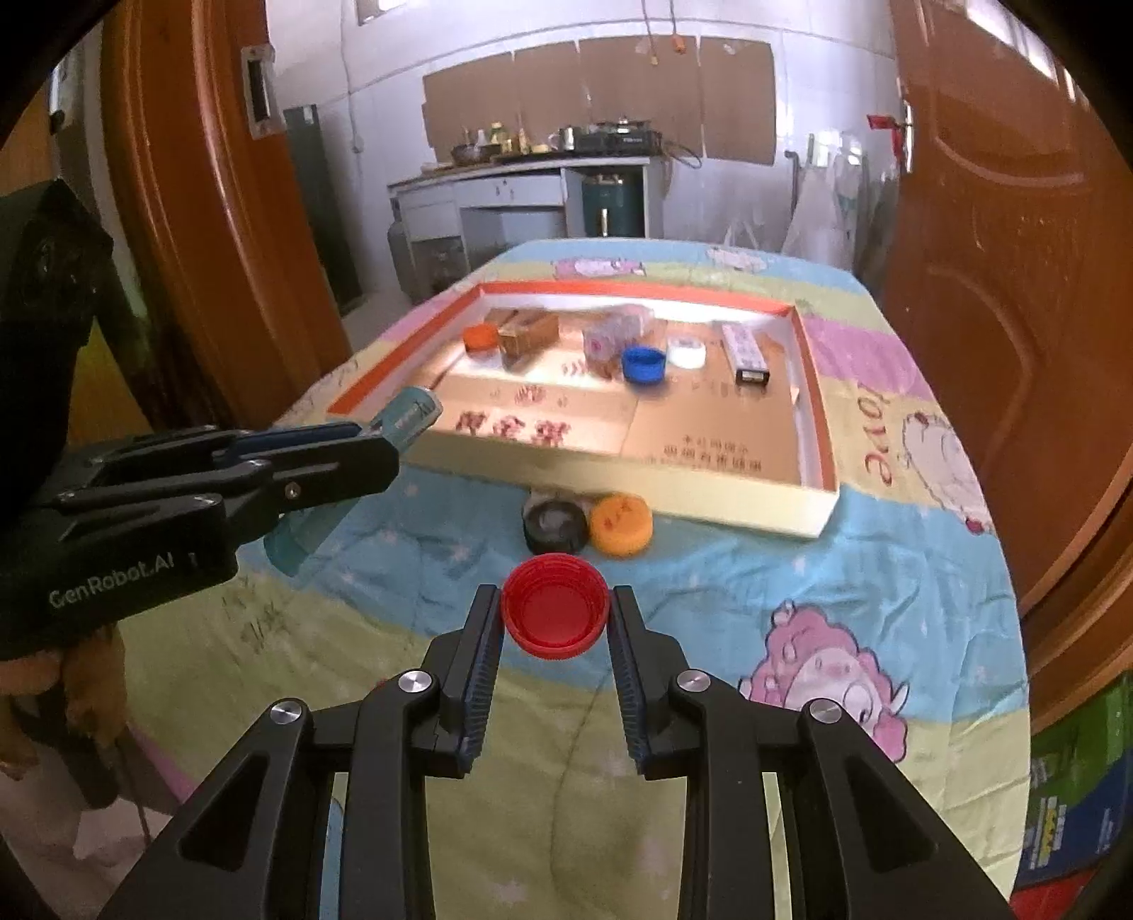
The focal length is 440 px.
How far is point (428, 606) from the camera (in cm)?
18.7
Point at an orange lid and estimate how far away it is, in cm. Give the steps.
Pixel: (619, 522)
Edges: (590, 525), (652, 525)
Size in the image = 652 - 590 = 62 px
Actual size ≈ 2.8 cm
Depth = focal length * actual size / size in the image = 440 * 2.8 / 62 = 19.9 cm
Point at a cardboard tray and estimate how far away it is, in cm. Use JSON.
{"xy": [678, 487], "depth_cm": 19.4}
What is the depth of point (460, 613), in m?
0.18
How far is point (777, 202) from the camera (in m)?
1.50
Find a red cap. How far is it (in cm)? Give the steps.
Pixel: (556, 599)
Edges: (500, 606), (609, 606)
Size in the image = 609 - 500 = 109 px
Actual size ≈ 2.9 cm
Depth = focal length * actual size / size in the image = 440 * 2.9 / 109 = 11.7 cm
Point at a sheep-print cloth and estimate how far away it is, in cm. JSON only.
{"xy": [891, 614], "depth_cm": 15.1}
